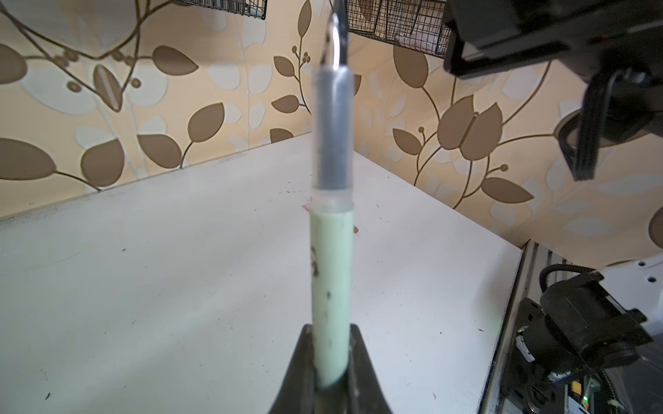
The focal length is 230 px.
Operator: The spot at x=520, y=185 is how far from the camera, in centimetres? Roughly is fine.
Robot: It's roughly 57 cm from the lens.
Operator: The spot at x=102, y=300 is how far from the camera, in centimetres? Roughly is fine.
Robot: It's roughly 32 cm from the lens.
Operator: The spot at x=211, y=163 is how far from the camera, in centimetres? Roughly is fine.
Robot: It's roughly 61 cm from the lens.
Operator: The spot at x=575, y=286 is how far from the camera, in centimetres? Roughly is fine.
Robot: It's roughly 29 cm from the lens.
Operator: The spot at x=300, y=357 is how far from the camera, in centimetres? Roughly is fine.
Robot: It's roughly 7 cm from the lens.
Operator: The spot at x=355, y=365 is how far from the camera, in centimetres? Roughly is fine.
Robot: It's roughly 7 cm from the lens.
